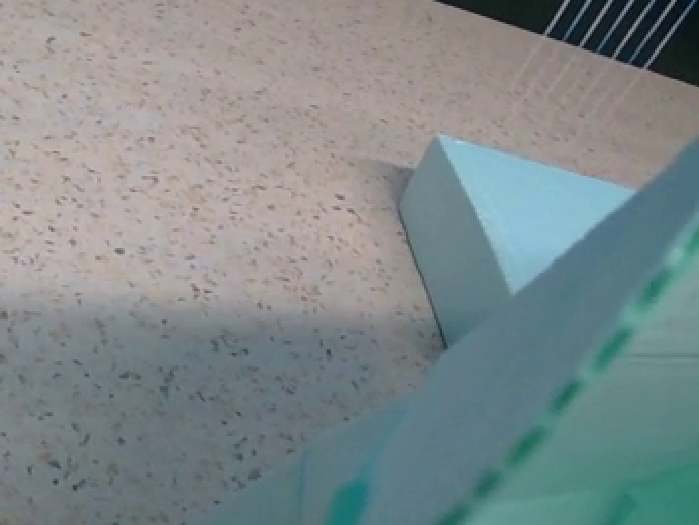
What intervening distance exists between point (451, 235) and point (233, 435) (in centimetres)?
12.3

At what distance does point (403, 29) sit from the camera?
0.510 m

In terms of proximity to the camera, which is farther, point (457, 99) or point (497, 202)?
point (457, 99)

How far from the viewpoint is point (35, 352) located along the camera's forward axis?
214mm

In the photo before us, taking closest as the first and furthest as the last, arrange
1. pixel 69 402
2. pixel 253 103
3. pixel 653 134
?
pixel 69 402 < pixel 253 103 < pixel 653 134

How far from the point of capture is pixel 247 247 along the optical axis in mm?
287

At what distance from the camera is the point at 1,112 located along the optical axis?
283mm

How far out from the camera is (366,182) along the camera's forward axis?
1.165ft

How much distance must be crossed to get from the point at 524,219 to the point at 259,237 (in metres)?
0.101

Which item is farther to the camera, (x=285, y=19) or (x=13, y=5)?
(x=285, y=19)

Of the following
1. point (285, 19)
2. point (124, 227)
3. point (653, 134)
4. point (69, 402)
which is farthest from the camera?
point (653, 134)

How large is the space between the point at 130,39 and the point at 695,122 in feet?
1.524

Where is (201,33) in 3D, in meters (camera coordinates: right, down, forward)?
(-0.074, -0.113, 0.392)

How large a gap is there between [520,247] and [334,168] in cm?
10.1

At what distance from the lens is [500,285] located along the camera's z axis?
0.270 meters

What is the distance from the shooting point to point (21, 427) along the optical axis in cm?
19.6

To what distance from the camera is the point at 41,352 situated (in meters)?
0.215

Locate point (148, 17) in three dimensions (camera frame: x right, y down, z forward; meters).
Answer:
(-0.098, -0.119, 0.382)

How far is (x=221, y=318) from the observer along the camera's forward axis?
255 mm

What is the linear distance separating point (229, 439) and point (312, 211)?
124 millimetres

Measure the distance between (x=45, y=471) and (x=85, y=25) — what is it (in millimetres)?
230

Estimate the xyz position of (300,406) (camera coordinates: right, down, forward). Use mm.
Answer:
(-16, 45, 242)

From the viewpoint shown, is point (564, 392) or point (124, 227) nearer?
point (564, 392)
